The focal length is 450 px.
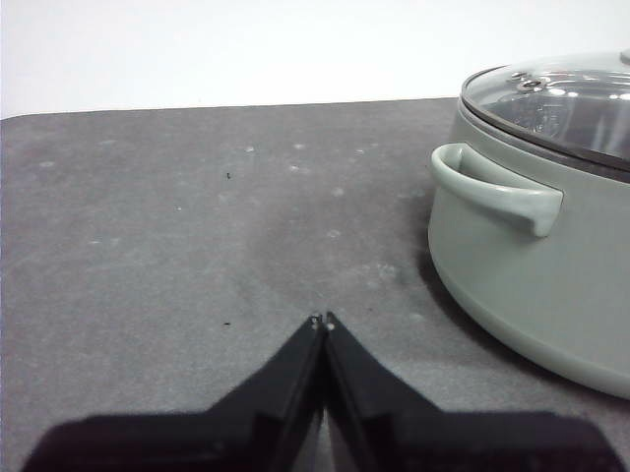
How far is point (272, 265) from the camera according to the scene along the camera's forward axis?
1.198 ft

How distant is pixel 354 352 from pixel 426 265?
0.907 feet

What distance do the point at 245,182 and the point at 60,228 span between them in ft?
0.607

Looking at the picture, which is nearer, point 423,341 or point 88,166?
point 423,341

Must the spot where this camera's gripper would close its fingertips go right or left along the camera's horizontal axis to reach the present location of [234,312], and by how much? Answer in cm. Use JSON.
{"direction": "left", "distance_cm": 6.2}

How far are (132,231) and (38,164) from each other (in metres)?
0.224

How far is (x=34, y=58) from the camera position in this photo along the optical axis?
0.674 meters

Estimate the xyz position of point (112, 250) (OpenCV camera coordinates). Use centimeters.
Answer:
(-17.8, 1.1, 38.1)

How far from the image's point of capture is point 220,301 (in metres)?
0.327

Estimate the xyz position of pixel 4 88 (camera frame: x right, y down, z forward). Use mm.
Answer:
(-488, -227, 685)

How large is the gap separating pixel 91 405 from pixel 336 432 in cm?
20.6

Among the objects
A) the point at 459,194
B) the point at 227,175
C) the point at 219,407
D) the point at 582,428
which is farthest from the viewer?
the point at 227,175

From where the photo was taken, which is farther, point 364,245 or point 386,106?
point 386,106

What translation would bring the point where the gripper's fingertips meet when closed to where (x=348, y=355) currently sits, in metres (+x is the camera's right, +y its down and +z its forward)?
(0.006, 0.000, -0.032)

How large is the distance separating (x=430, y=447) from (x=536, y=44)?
899 mm

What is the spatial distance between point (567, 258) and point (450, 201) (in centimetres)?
7.4

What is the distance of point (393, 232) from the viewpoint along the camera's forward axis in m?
0.411

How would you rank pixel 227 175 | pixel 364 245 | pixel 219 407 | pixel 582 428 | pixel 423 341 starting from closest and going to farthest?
pixel 582 428 < pixel 219 407 < pixel 423 341 < pixel 364 245 < pixel 227 175

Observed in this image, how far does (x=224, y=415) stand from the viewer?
0.059 metres

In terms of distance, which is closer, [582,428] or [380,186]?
[582,428]

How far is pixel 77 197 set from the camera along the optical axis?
463 mm

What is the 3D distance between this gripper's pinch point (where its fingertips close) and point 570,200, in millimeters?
148

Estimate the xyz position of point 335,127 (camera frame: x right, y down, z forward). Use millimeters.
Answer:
(19, -162, 661)

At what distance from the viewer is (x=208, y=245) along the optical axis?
0.389 meters

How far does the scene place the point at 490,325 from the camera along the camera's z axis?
0.273 m

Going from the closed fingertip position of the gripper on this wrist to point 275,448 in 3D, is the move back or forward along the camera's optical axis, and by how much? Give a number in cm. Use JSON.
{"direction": "back", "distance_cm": 6.4}

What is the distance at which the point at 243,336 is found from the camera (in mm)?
297
